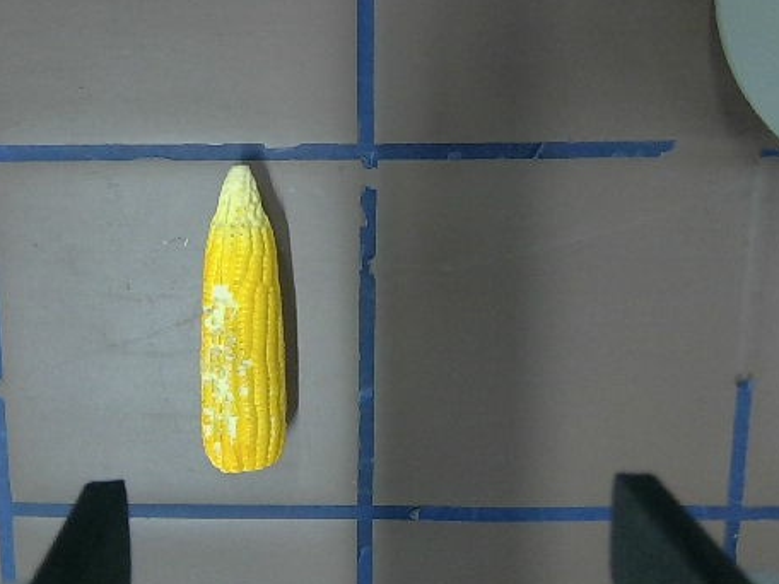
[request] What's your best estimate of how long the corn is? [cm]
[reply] Around 18.0 cm long.
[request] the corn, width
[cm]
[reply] 4.6 cm
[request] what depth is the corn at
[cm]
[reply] Approximately 45.6 cm.
